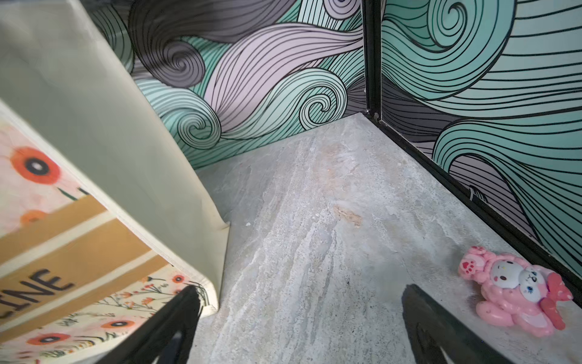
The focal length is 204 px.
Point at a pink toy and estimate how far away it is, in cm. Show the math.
Location: (517, 293)
Opposite edges: (503, 326), (522, 258)
Size in pixels = √((522 - 503)² + (326 - 258)²) = 71 px
Physical size ≈ 6.0 cm
Depth = focal length · physical size / size in pixels = 204 · 6.0 / 71 = 17.2 cm
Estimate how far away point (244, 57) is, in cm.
48.0
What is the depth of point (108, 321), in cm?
22.1
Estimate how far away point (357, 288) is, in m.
0.238
